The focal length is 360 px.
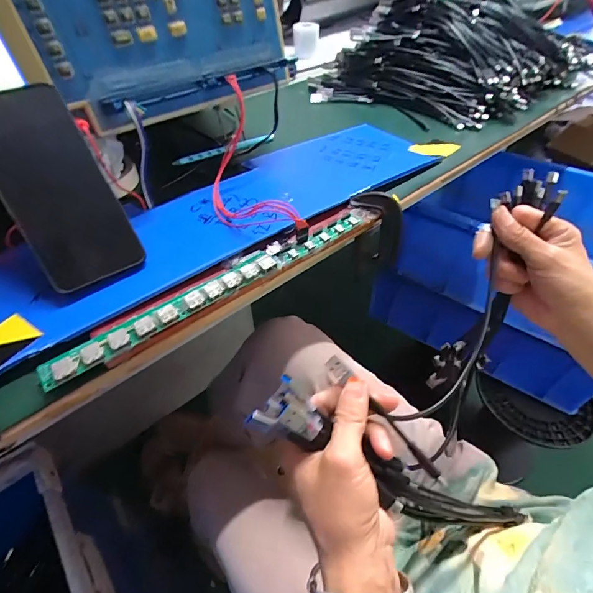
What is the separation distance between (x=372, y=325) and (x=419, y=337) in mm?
110

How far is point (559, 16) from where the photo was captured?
1.106m

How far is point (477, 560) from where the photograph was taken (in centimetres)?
27.2

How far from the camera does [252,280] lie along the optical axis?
312mm

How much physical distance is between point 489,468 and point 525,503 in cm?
4.3

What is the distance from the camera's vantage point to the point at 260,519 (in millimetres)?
393

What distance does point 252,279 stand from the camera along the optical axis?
0.311m

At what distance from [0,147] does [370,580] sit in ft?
1.261

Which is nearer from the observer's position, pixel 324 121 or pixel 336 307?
pixel 324 121

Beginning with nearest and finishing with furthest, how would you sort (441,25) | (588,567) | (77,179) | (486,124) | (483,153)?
(588,567) < (77,179) < (483,153) < (486,124) < (441,25)

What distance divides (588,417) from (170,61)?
92.5 cm

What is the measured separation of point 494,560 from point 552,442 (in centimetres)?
54.6

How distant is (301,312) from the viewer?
2.642ft

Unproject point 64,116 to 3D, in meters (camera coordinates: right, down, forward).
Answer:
(-0.191, -0.148, 0.293)

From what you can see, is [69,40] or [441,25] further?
[441,25]

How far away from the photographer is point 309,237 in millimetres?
352

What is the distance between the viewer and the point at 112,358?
0.864ft

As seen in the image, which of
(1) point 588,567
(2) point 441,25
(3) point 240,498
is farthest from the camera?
(2) point 441,25

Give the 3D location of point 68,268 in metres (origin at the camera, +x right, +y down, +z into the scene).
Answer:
(-0.187, -0.023, 0.292)

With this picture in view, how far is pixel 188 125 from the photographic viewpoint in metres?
0.489

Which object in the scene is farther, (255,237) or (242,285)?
(255,237)

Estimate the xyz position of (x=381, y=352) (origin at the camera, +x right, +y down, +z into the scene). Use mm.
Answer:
(199, 129, 828)

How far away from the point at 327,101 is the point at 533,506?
647 mm
